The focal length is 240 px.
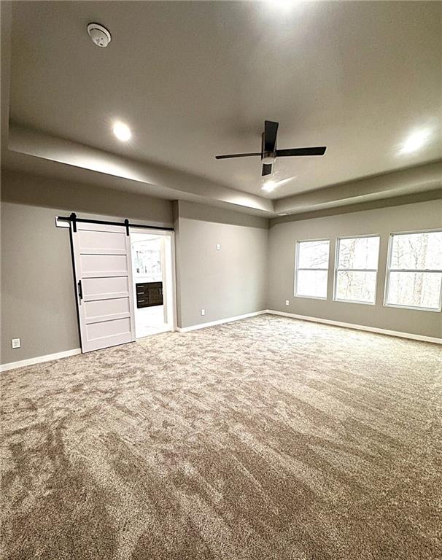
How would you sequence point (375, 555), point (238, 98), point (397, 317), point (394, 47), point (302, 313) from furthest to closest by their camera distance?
point (302, 313) > point (397, 317) > point (238, 98) > point (394, 47) > point (375, 555)

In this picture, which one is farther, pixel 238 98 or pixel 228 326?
pixel 228 326

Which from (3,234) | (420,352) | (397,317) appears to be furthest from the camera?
(397,317)

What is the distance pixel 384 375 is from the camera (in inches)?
121

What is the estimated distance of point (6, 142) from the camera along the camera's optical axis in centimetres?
246

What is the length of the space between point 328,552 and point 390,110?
3492mm

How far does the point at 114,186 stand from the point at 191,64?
2.47m

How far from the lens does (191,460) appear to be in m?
1.75

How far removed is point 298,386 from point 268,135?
111 inches

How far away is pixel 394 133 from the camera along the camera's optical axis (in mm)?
2812

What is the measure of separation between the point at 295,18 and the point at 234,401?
3.08 meters

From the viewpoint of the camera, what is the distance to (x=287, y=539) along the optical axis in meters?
1.24

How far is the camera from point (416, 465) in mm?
1714

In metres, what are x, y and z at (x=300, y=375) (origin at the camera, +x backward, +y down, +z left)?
(-3.06, 1.22, -1.02)

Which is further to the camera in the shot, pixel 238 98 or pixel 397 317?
pixel 397 317

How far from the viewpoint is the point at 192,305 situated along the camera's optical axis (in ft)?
16.6

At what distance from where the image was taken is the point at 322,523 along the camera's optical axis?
4.34 ft

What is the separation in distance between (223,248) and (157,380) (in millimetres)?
3416

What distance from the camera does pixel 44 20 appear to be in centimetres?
149

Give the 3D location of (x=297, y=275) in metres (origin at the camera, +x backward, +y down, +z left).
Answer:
(-6.20, -0.10, -1.98)

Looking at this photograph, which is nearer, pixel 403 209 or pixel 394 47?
pixel 394 47

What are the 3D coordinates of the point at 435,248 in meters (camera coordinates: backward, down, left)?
(-4.24, -0.56, -3.82)

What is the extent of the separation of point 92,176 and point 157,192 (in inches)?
42.3
